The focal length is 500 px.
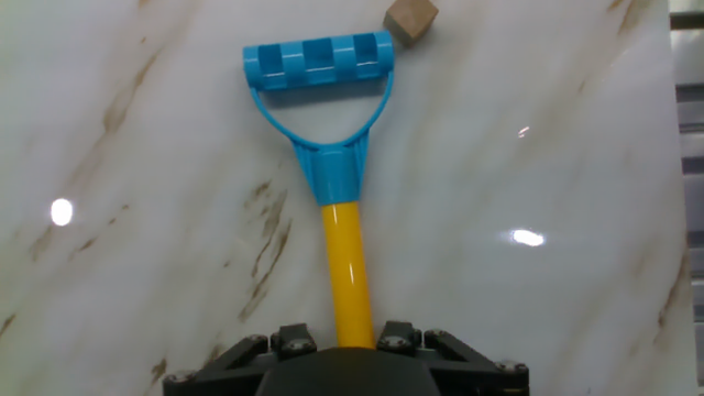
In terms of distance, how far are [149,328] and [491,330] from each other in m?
0.180

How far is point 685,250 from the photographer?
0.267 metres

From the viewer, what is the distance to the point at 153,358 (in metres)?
0.261

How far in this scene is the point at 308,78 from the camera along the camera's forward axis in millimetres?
251

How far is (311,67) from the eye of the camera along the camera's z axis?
24.9 cm

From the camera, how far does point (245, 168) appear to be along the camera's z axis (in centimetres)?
26.4

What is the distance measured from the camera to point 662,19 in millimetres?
270

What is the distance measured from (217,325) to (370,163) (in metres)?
0.117

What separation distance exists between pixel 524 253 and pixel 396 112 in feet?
0.333

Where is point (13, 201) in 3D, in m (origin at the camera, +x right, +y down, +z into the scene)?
(-0.179, 0.004, 0.262)

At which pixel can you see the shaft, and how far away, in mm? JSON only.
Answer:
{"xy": [349, 270], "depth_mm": 244}

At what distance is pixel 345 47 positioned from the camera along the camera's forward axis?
246mm

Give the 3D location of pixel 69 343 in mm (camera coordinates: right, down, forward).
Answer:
(-149, 78, 261)

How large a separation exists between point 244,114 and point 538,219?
0.166 m

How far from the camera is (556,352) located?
0.867 feet

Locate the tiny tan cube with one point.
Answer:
[410, 17]
